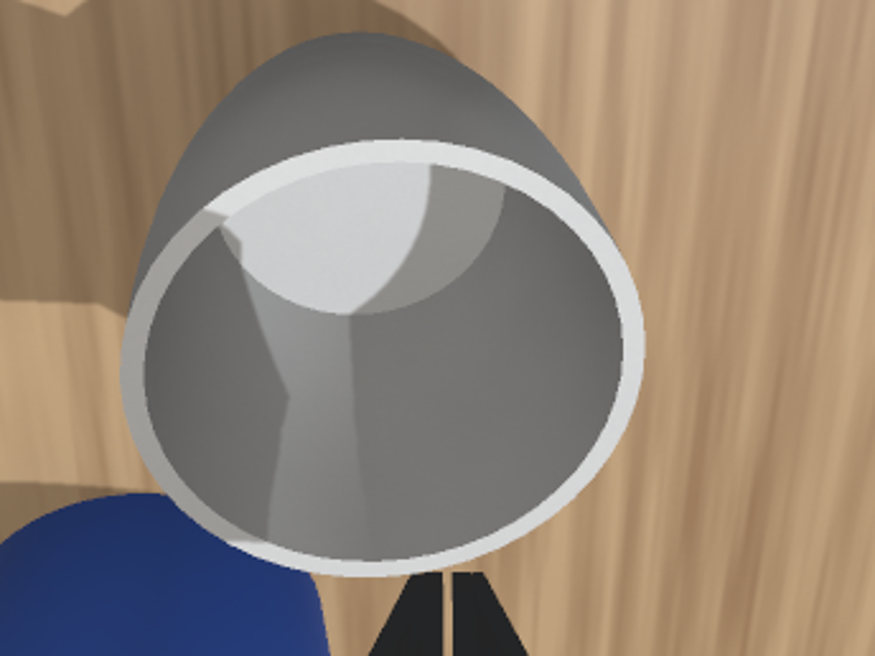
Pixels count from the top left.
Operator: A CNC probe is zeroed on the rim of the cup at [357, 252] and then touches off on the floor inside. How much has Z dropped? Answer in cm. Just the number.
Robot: 5
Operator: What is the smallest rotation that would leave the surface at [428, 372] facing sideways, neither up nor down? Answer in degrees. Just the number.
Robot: 10
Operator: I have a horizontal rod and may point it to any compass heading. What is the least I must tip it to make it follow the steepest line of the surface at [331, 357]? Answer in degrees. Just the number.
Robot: 78
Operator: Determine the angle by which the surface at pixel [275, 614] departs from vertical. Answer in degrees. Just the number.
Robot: 4
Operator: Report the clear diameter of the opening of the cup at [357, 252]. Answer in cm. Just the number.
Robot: 5
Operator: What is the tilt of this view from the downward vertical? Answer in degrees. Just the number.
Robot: 33
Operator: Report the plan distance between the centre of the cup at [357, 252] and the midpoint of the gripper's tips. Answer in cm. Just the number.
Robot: 2
